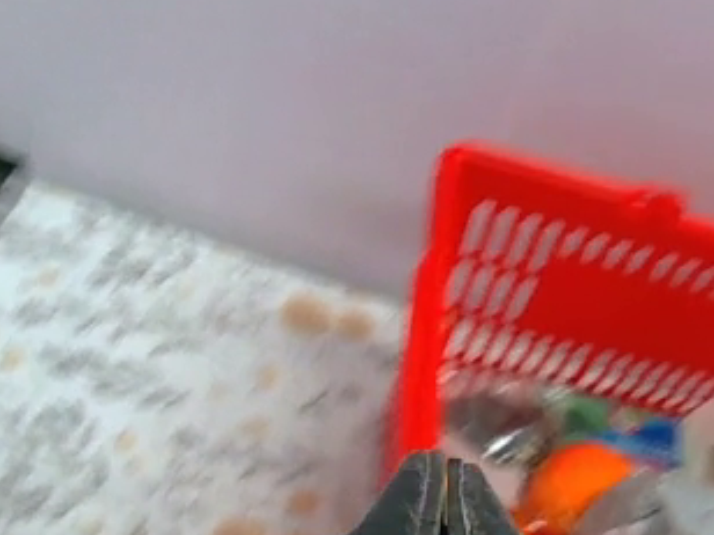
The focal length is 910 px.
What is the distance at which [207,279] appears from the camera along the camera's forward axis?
2.447ft

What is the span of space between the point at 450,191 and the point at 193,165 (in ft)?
0.930

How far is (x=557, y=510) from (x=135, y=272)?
1.246 feet

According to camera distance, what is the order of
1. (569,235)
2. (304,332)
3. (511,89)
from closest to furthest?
(569,235) < (511,89) < (304,332)

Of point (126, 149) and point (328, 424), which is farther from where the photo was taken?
point (126, 149)

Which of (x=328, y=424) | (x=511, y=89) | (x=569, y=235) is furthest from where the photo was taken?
(x=328, y=424)

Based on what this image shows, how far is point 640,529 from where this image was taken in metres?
0.486

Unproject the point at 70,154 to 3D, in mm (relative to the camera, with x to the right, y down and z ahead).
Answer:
(-223, -87, 757)

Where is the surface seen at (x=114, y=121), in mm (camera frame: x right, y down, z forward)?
(-180, -108, 721)

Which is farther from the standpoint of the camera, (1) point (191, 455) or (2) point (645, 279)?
(1) point (191, 455)

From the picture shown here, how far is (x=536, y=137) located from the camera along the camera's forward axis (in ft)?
2.105

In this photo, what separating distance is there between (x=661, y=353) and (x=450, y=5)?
0.278 metres

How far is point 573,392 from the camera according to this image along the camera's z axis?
662 millimetres

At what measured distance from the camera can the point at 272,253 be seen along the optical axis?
782 mm

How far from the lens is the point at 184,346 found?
700mm

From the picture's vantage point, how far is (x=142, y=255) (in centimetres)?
74.6

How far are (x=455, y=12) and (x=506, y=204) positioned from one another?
129 mm

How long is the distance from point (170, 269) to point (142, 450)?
163 millimetres

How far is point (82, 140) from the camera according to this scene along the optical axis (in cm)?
74.1

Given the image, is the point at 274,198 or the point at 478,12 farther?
the point at 274,198

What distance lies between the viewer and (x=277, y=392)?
691mm

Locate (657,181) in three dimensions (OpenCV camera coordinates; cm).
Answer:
(21.5, -6.2, 64.3)

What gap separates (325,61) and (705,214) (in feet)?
0.960
